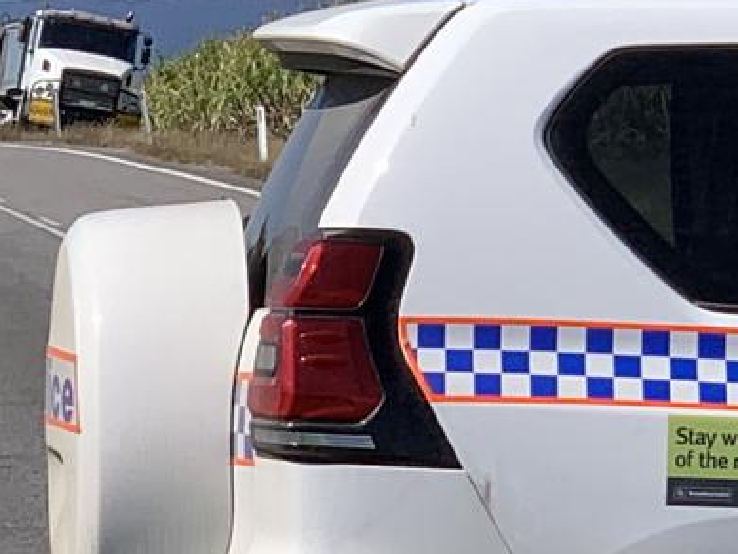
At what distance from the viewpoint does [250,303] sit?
532 cm

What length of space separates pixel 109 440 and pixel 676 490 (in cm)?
97

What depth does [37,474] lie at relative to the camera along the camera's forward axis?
13.6 meters

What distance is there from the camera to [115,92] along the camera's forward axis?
60.2m

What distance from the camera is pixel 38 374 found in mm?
17501

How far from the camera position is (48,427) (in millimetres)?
5693

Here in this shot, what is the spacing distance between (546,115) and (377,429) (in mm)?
615

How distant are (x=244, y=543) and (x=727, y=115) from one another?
1.09m

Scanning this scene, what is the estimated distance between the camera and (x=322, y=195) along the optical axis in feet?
17.2

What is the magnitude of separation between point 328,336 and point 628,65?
0.71m

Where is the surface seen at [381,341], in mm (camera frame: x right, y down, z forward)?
(20, 107, 5008)

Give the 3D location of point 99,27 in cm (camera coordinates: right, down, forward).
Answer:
(-547, -507, 6162)

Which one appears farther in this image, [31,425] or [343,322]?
[31,425]

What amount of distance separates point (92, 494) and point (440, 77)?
0.93 meters

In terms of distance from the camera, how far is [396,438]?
4.98m

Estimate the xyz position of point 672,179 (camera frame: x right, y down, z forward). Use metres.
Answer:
(0.51, -0.16, 5.16)

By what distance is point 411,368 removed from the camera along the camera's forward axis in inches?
197

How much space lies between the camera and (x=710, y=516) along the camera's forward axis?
500 centimetres

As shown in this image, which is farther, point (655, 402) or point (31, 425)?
point (31, 425)

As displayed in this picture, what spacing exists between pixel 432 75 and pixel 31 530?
7191 mm
